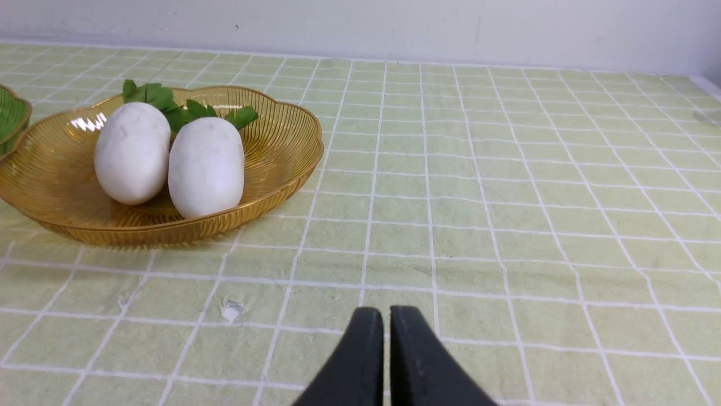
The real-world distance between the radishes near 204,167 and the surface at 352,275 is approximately 0.135 m.
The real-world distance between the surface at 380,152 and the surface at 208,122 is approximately 0.166 m.
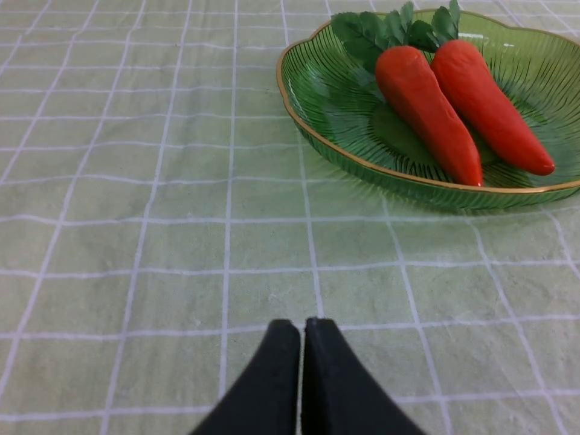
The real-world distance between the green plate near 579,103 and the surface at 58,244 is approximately 0.371 m.
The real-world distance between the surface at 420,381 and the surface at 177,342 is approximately 0.115 m.
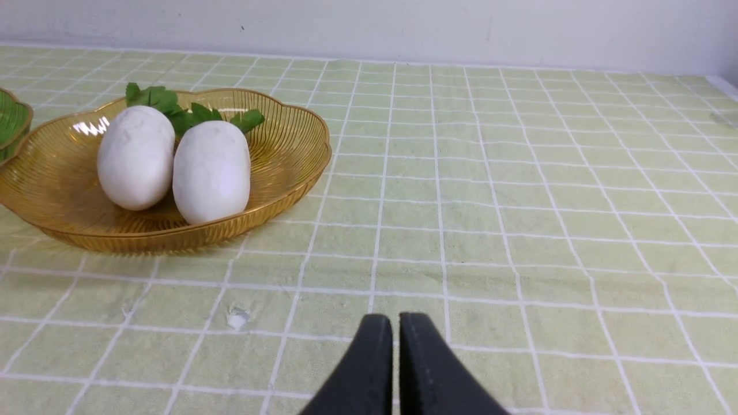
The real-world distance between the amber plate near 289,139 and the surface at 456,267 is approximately 0.216 m.
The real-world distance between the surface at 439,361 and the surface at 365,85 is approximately 0.604 m.
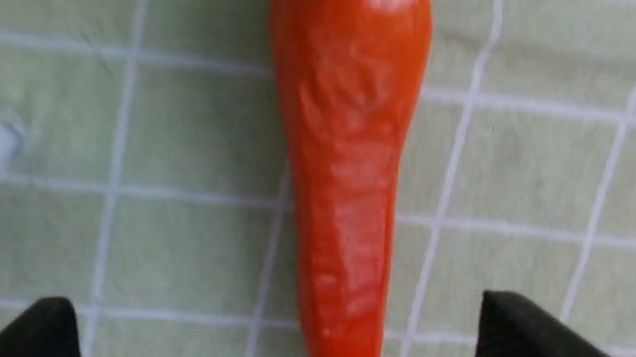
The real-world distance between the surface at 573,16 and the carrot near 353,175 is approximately 0.087 m.
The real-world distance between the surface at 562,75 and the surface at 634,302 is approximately 0.083 m.
